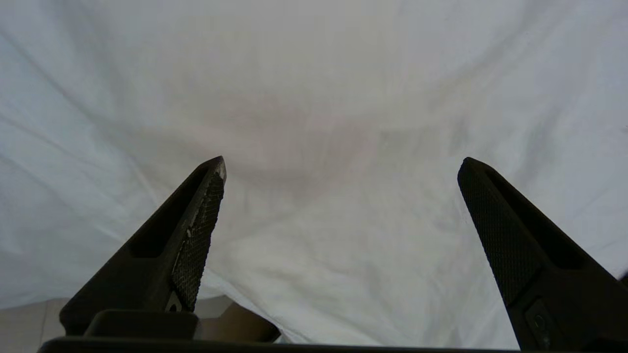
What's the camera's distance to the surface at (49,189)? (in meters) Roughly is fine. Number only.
0.23
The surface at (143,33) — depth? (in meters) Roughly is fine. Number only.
0.24
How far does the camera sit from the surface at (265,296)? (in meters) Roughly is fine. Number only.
0.31
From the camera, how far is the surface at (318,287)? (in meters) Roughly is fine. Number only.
0.31
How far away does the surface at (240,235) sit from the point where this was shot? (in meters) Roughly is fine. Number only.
0.29
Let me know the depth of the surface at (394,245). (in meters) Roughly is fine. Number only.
0.30
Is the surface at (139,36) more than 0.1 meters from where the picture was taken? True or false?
true
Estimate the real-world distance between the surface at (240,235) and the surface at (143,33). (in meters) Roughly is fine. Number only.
0.18
